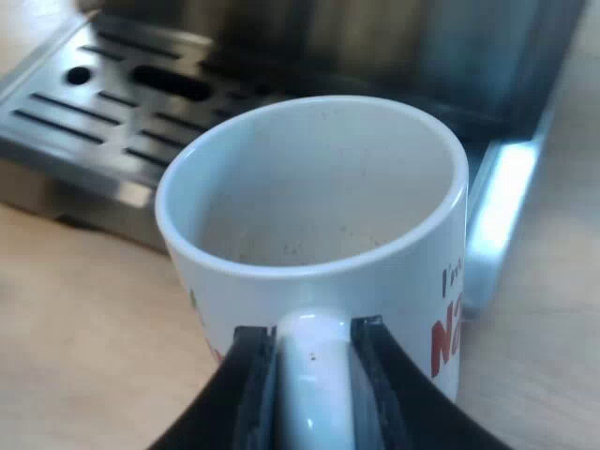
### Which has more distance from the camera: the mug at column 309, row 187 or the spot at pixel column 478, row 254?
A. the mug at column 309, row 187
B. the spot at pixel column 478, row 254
B

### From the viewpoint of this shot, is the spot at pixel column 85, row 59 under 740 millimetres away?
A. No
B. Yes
B

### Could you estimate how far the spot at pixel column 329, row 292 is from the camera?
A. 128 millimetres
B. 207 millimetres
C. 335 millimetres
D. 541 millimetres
A

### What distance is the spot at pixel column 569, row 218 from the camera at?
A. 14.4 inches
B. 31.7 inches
A

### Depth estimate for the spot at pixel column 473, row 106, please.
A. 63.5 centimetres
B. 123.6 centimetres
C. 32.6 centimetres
C

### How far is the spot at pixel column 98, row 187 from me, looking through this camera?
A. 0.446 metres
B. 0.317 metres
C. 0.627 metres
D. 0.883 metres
B

